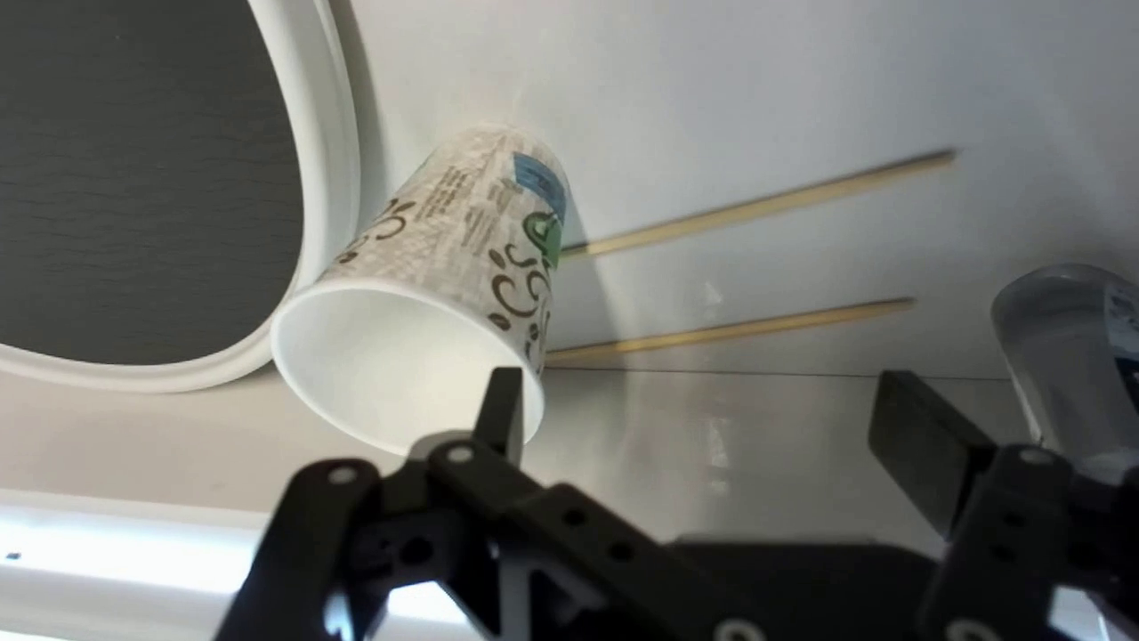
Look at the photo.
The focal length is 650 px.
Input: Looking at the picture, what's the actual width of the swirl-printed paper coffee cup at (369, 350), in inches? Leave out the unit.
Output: 3.0
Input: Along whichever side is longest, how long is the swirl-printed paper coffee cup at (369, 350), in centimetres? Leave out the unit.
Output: 11.8
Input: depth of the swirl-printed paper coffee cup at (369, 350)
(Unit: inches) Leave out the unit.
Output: 9.3
